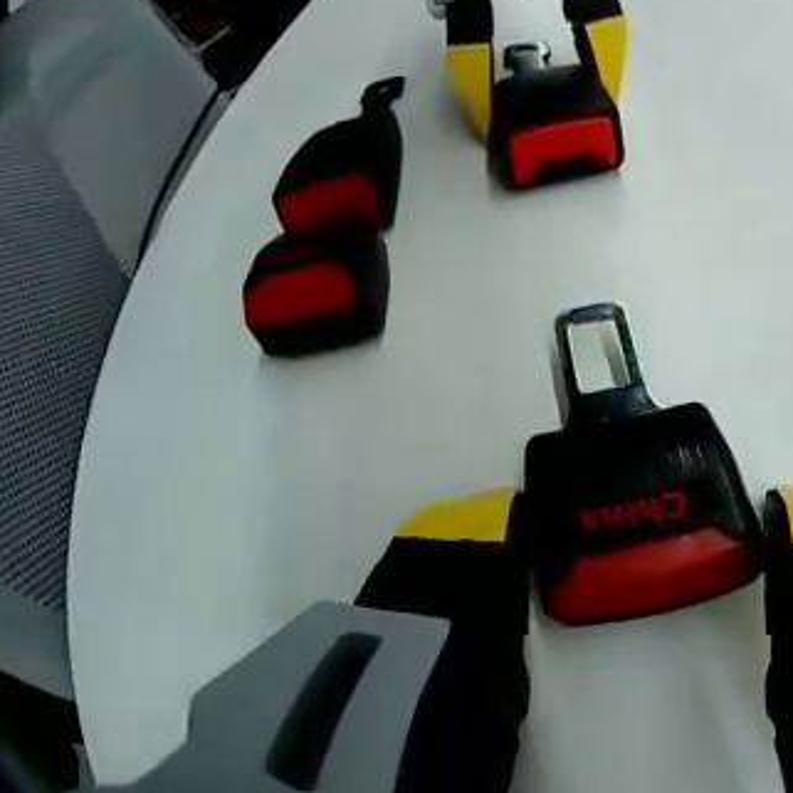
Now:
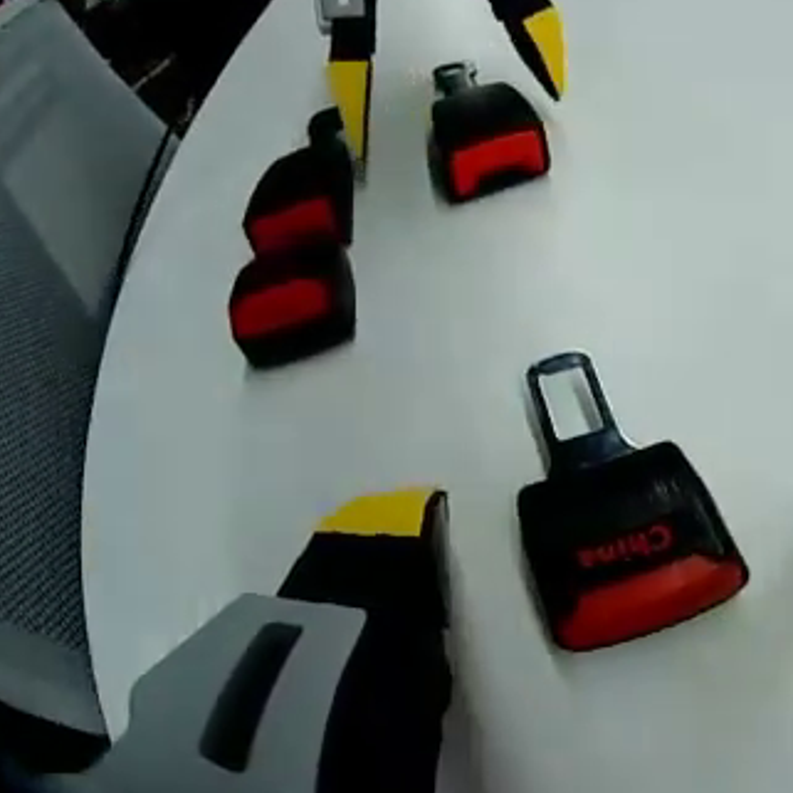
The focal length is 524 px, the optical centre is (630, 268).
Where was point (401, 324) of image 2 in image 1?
[437, 325]
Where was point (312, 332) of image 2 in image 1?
[334, 325]
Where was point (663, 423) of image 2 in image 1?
hidden
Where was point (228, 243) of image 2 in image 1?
[263, 214]
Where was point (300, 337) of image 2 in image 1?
[320, 329]
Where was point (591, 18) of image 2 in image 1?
[674, 7]
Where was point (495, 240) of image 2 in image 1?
[553, 239]
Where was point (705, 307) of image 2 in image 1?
[788, 340]
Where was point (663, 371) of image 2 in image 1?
[734, 413]
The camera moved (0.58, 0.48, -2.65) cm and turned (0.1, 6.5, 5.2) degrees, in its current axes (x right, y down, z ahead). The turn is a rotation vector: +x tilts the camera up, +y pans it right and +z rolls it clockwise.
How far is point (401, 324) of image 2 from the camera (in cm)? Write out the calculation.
Same point in image 1: (437, 325)
Lens distortion: too large to triangulate
Depth by eye: about 18.4 cm
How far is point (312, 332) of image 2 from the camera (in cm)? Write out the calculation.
Same point in image 1: (334, 325)
Lens distortion: too large to triangulate
Depth by eye: about 16.9 cm
